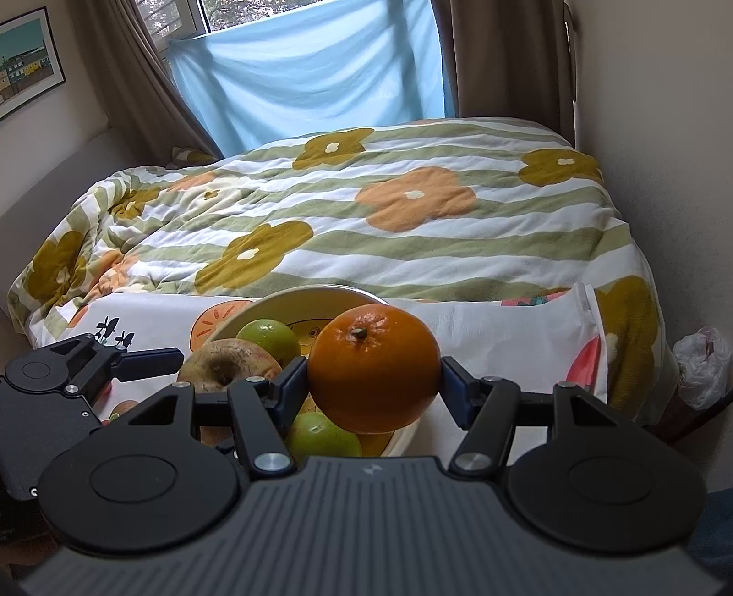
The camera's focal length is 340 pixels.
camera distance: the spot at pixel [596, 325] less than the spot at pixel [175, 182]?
Yes.
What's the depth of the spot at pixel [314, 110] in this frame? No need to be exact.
Estimated at 57 in.
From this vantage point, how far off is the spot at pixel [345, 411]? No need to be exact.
Approximately 5 in.
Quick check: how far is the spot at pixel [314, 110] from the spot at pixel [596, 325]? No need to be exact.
Around 61 in, point to point.
